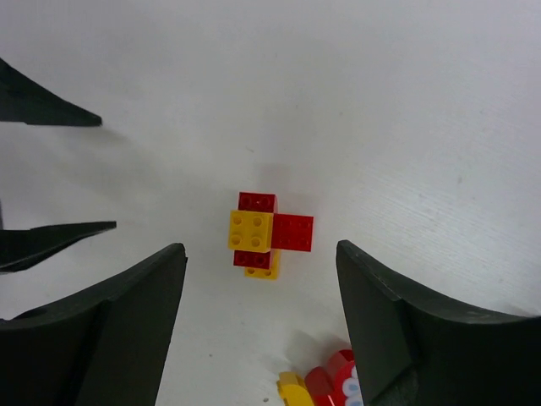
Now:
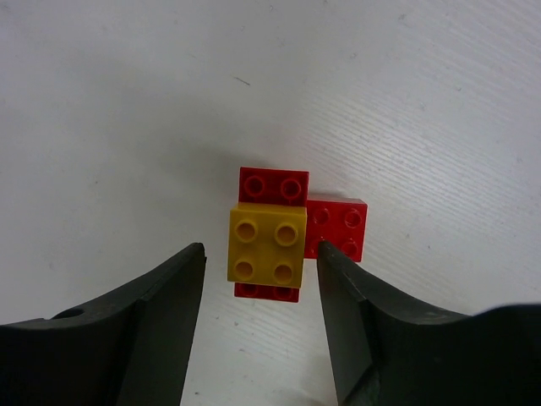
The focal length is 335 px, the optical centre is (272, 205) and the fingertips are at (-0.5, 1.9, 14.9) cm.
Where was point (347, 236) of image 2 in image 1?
[301, 234]
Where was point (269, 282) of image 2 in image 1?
[248, 248]
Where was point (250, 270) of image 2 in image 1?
[239, 241]
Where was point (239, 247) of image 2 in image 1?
[234, 229]
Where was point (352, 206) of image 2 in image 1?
[303, 218]
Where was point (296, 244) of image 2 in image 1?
[262, 226]
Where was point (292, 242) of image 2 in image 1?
[259, 226]
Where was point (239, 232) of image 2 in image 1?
[234, 221]
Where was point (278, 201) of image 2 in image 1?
[258, 208]
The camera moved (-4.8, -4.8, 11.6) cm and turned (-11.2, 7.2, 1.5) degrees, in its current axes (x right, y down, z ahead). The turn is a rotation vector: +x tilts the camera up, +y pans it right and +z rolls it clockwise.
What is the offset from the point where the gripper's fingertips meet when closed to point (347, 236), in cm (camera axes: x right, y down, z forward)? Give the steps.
In image 1: (301, 234)
Lens distortion: small
With the camera's turn undone = (301, 234) rotated by (11.2, -7.2, -1.5) degrees = (259, 168)
Disparity in x = 259 - 347 = -88 px
Pixels from centre = 259 - 272 = -13 px
Depth = (focal length × move right - pixels from centre × move ahead) / disparity = (335 × (-4.8) - (-13) × 11.6) / (-88) = (-1608 - (-150.8)) / (-88) = -1457.2 / (-88) = 16.6 cm
Right of the camera = (x - centre x) × depth / focal length = (347 - 272) × 16.6 / 335 = 3.7 cm
Down from the camera = (y - centre y) × depth / focal length = (236 - 205) × 16.6 / 335 = 1.5 cm
From the fingertips = (right, down, depth) - fingertips = (3.7, 1.5, 16.6) - (-0.5, 1.9, 14.9) = (4.2, -0.4, 1.7) cm
Would the fingertips close on that exact spot? maybe
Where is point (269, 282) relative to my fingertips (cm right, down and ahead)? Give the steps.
In image 1: (248, 248)
Lens distortion: small
With the camera's turn undone = (248, 248) rotated by (11.2, -7.2, -1.5) degrees = (206, 184)
Disparity in y = 184 - 282 = -98 px
Pixels from centre = 184 - 205 = -21 px
Depth = (focal length × move down - pixels from centre × move ahead) / disparity = (335 × (-4.8) - (-21) × 11.6) / (-98) = (-1608 - (-243.6)) / (-98) = -1364.4 / (-98) = 13.9 cm
Right of the camera = (x - centre x) × depth / focal length = (269 - 272) × 13.9 / 335 = -0.1 cm
Down from the camera = (y - centre y) × depth / focal length = (282 - 205) × 13.9 / 335 = 3.2 cm
From the fingertips = (right, down, depth) - fingertips = (-0.1, 3.2, 13.9) - (-0.5, 1.9, 14.9) = (0.4, 1.3, -1.0) cm
Would the fingertips close on that exact spot? yes
